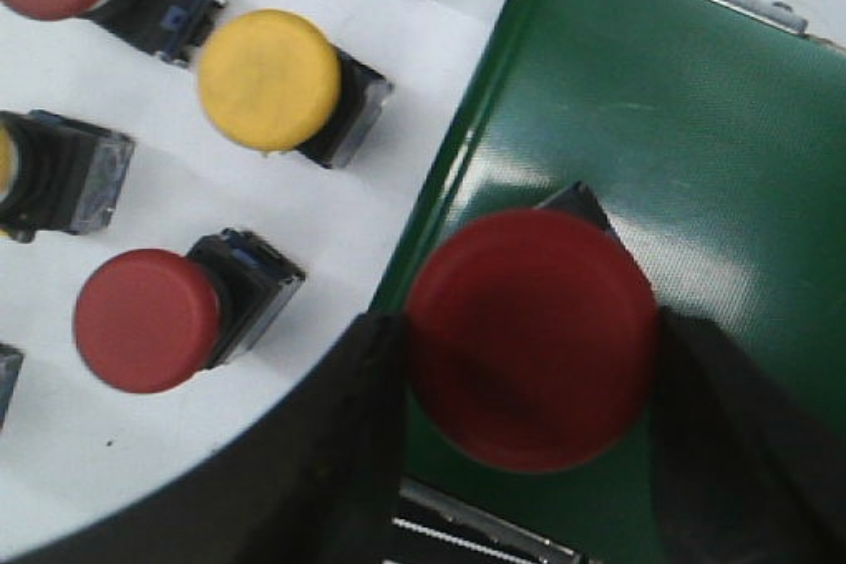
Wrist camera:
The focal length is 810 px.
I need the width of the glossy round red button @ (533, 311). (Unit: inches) Around 1.5 inches across.
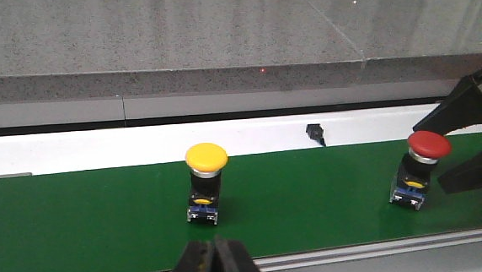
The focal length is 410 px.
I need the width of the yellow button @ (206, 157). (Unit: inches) Around 1.4 inches across.
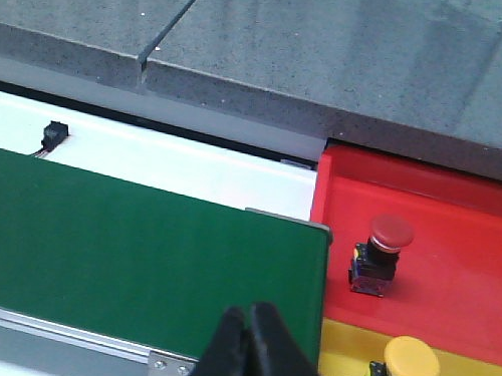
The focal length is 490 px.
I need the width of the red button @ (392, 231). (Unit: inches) Around 1.4 inches across.
